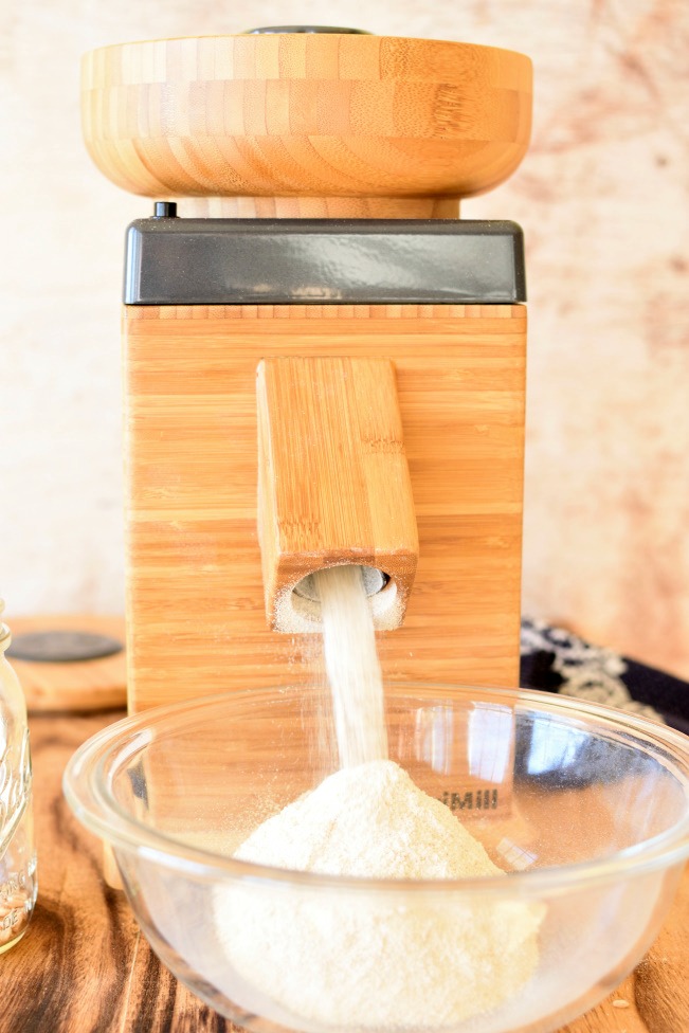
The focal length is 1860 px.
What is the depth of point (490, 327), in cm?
87.8
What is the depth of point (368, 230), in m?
0.859
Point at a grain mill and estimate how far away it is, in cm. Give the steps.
Position in the image: (315, 349)
Edge pixels: (305, 26), (310, 672)
Size in the image = √((310 − 305)² + (672 − 26)²) = 646 px
Real size ≈ 30.0 cm
Depth = focal length × real size ÷ size in the image = 1860 × 30.0 ÷ 646 = 86.4 cm
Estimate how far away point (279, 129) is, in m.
0.838
